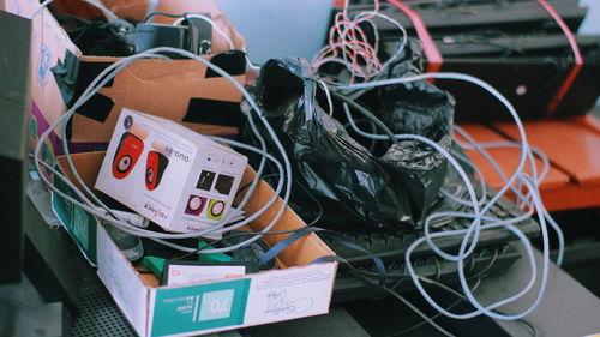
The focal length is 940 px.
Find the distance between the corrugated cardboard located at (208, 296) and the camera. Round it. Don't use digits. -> Three feet
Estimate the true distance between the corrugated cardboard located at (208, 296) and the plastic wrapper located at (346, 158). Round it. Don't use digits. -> One foot
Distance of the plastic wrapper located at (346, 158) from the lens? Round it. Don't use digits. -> Four feet
